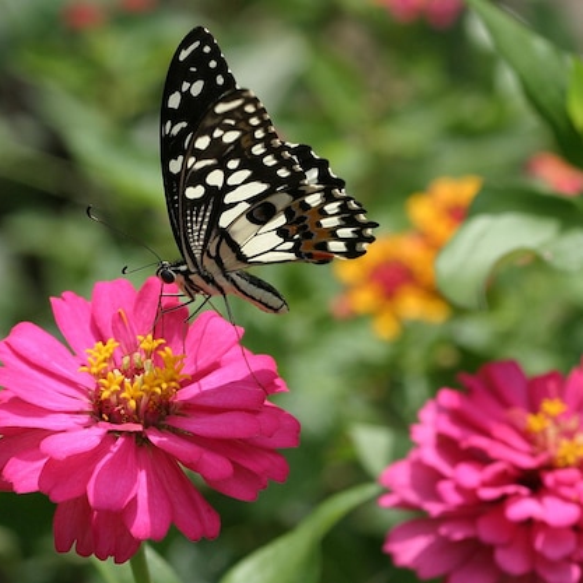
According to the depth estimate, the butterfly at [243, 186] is 34.6 centimetres from the camera.
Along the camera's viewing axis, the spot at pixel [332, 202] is 34.5 centimetres out.
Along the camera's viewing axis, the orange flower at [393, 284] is 48.6 centimetres out.
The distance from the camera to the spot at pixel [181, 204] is 34.8 centimetres.
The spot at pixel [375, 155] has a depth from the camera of 56.9 centimetres.
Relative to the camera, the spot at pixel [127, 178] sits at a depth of 48.4 centimetres.
